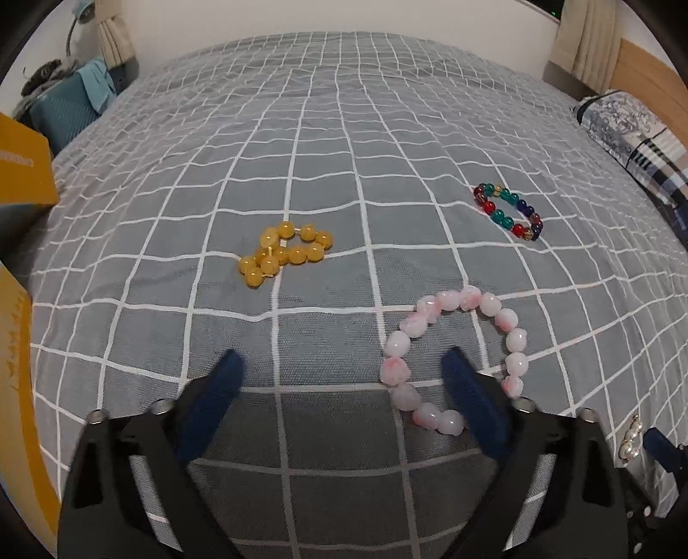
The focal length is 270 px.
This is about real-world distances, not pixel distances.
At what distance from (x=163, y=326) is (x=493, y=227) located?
8.28 inches

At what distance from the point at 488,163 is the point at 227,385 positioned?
0.284m

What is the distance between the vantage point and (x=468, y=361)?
9.1 cm

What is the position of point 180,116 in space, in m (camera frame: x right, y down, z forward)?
(-0.278, -0.286, 0.325)

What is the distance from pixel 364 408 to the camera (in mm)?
99

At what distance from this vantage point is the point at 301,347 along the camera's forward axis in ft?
0.374

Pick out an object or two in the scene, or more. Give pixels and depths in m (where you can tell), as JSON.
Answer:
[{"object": "multicoloured bead bracelet", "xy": [507, 210]}, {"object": "bag", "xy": [77, 103]}, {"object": "grey checked bedspread", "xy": [344, 150], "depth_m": 0.212}, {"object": "pink bead bracelet", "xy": [397, 344]}, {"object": "yellow bead bracelet", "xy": [284, 253]}, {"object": "yellow cardboard box", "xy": [26, 172]}]

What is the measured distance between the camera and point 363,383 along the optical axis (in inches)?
4.13

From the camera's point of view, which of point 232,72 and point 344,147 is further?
point 232,72

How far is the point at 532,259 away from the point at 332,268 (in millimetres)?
134

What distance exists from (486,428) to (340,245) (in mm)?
115

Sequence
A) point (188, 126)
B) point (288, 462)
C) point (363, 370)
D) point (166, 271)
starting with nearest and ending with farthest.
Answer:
point (288, 462) → point (363, 370) → point (166, 271) → point (188, 126)

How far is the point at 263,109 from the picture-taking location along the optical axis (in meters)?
0.303

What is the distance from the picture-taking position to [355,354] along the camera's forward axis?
0.367ft

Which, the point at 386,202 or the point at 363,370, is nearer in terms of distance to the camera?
the point at 363,370

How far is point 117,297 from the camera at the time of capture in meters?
0.116

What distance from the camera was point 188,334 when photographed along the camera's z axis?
112 millimetres

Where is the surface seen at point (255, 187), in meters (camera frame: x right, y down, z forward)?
(-0.062, -0.069, 0.175)
